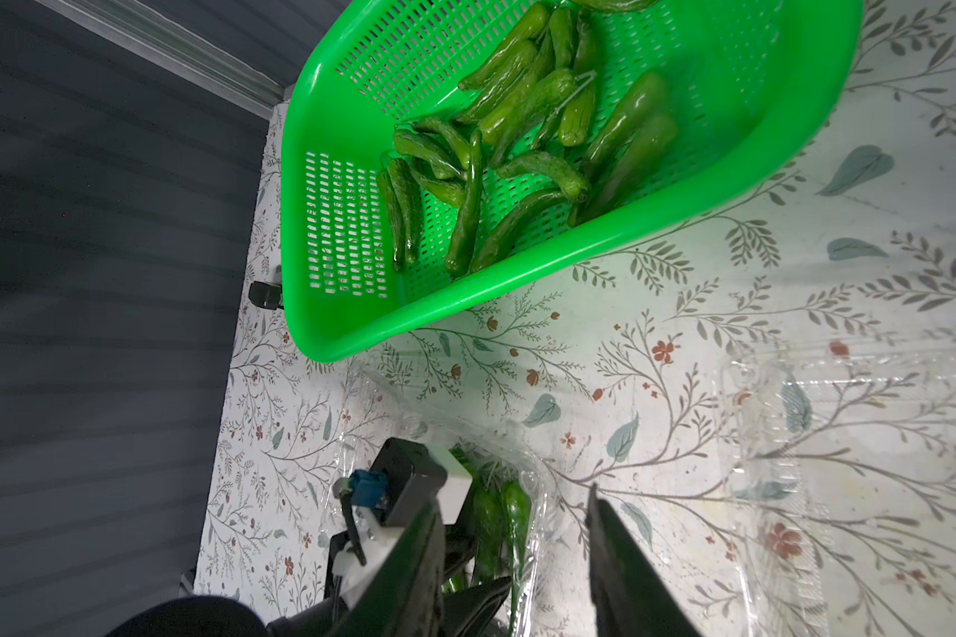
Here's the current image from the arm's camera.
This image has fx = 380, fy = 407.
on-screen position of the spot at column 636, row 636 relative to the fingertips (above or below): below
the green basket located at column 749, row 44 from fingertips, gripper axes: right 4.7 inches, up 4.5 inches and forward 6.8 inches
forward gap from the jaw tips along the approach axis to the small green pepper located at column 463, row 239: 9.3 inches
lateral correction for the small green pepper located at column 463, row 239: left 1.9 inches
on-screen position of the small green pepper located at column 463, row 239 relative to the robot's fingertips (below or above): above
